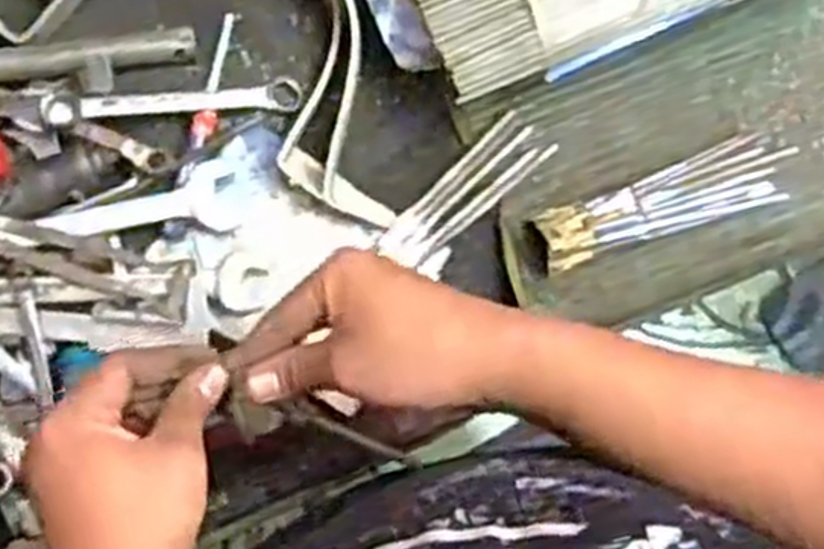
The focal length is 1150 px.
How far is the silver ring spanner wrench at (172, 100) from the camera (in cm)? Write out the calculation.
Opposite edges: (39, 105), (300, 97)
Real span across the line of sight ≈ 16.8 cm
Span in pixels = √((300 − 39)² + (105 − 97)²) = 261 px
Depth = focal length × real span ÷ span in pixels = 1150 × 16.8 ÷ 261 = 74.0 cm
